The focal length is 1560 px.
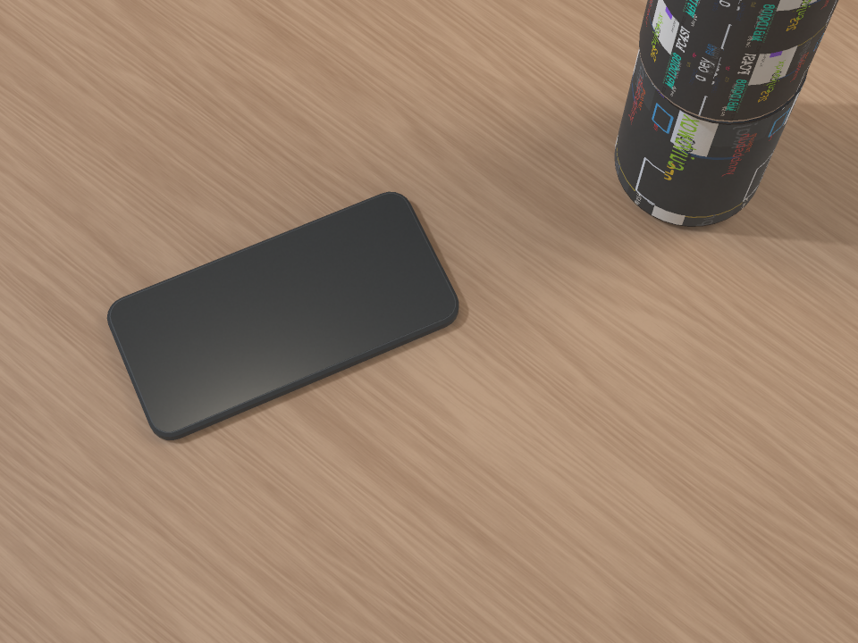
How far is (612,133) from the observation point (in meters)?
0.791

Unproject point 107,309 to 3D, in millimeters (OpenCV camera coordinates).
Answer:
(-155, -6, 752)

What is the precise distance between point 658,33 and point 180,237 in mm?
262

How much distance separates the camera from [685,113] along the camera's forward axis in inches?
26.60

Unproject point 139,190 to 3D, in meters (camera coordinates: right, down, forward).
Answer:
(-0.144, -0.065, 0.777)

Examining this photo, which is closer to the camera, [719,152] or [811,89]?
[719,152]

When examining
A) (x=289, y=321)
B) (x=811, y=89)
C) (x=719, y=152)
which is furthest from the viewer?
(x=811, y=89)

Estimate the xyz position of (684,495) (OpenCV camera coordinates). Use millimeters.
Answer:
(118, 80, 719)

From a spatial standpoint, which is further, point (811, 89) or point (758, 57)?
point (811, 89)

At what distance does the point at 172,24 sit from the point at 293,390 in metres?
0.215

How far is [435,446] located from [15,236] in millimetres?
233

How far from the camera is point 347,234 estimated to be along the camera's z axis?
759 mm

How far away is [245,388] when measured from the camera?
728 mm

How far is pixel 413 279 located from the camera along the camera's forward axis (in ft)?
2.462

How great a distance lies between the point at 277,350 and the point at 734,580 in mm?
236

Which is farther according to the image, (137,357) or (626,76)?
(626,76)

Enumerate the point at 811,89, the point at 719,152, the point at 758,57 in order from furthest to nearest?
the point at 811,89 > the point at 719,152 > the point at 758,57

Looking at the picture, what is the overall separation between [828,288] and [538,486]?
17.6cm

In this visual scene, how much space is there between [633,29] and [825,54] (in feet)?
0.329

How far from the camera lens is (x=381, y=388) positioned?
0.738 metres

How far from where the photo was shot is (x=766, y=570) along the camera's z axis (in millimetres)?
706

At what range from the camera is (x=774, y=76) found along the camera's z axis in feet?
2.078

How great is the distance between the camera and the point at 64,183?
2.551ft
